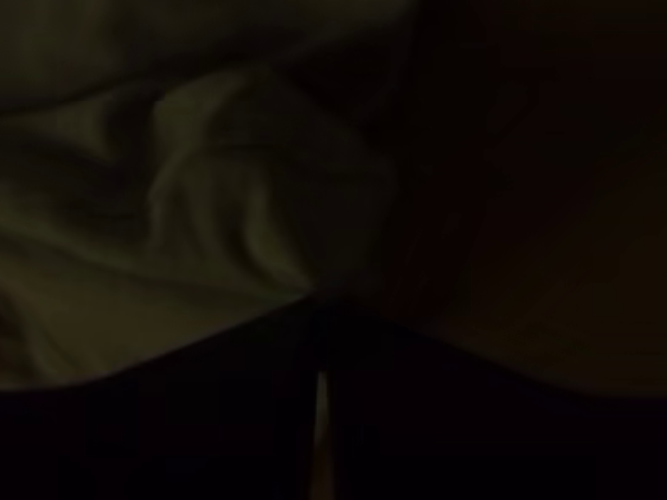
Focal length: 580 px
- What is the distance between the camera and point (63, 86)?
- 14.1 cm
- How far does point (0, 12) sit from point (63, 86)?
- 3.1 cm
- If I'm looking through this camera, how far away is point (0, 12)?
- 13.5 cm
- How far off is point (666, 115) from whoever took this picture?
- 15.1 cm
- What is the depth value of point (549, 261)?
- 17.6 cm
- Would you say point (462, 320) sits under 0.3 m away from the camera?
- yes
